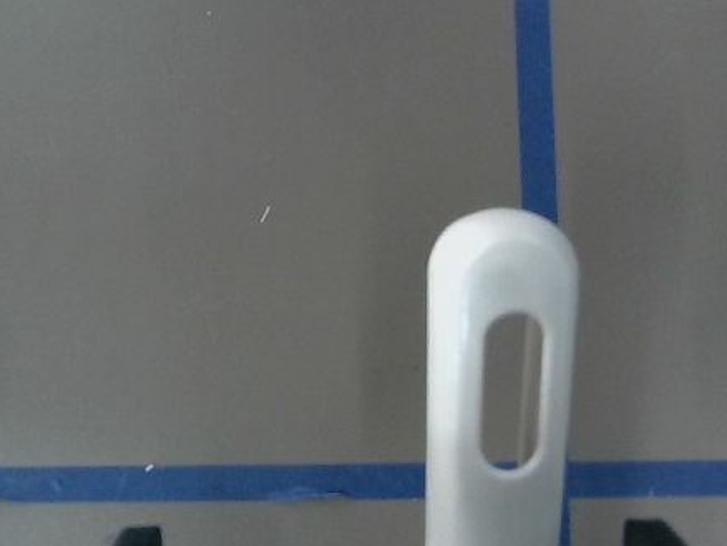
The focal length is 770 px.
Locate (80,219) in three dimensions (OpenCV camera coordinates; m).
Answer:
(-0.079, -0.015, 0.213)

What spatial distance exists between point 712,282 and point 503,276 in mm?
57

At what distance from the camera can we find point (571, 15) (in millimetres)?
218

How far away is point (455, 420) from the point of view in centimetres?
21.1

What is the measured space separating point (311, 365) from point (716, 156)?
0.126 m

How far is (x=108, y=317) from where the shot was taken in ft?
0.694

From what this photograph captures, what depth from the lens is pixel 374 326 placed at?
21.2 centimetres

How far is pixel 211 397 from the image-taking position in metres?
0.211

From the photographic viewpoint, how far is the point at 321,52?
0.216 metres

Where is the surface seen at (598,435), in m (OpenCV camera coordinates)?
(0.063, 0.044, 0.212)

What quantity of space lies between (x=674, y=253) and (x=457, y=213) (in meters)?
0.060

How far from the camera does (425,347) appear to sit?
0.212 m

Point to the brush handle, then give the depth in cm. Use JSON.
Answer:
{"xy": [505, 395], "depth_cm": 21.2}

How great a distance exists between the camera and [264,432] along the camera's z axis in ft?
0.691

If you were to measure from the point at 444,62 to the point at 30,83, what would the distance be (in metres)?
0.117
